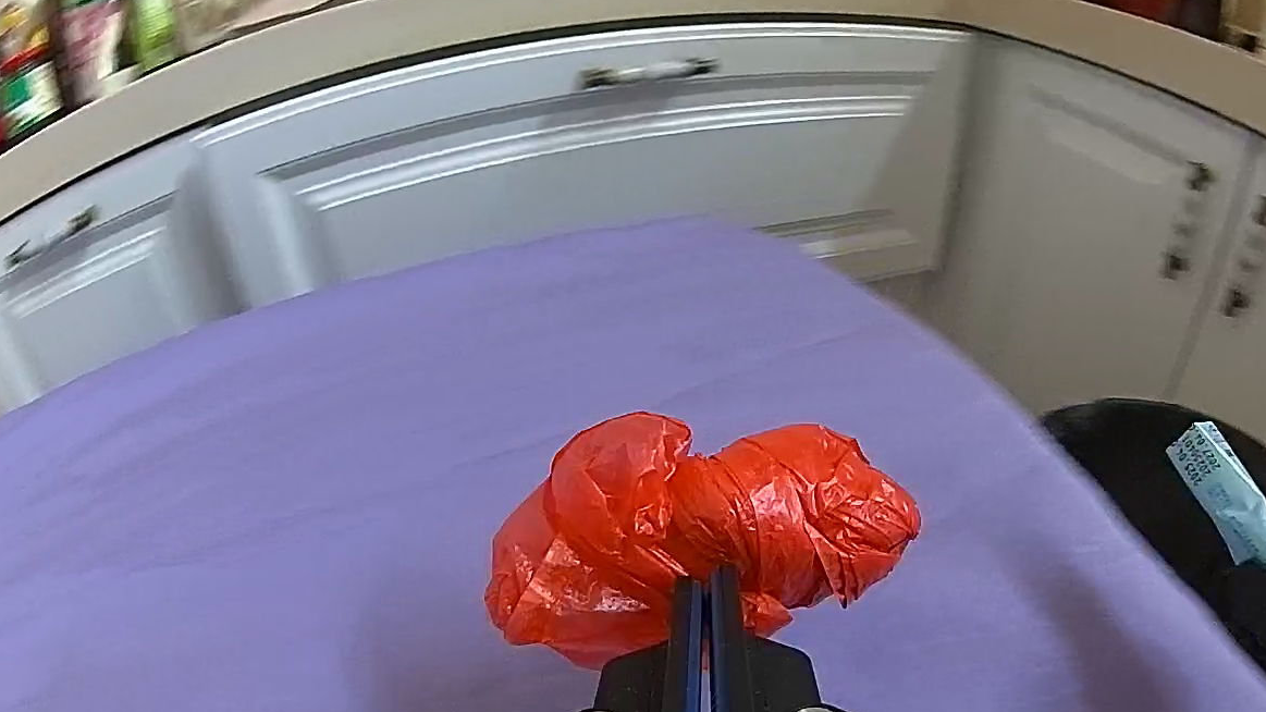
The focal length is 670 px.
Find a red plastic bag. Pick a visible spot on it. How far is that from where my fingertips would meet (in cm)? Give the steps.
Where the fingertips would meet: at (702, 603), depth ≈ 13.1 cm
Red plastic bag: at (794, 506), depth ≈ 12.5 cm
Ahead = object depth - fingertip depth = 12.5 - 13.1 = -0.6 cm
Right of the fingertips ≈ 1.7 cm
Down from the fingertips ≈ -2.0 cm
Straight-line distance = √(ahead² + right² + down²) = √((-0.6)² + 1.7² + (-2.0)²) = 2.7 cm
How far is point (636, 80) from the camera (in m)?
0.503
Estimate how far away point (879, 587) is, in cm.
20.1
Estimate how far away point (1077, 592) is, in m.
0.191
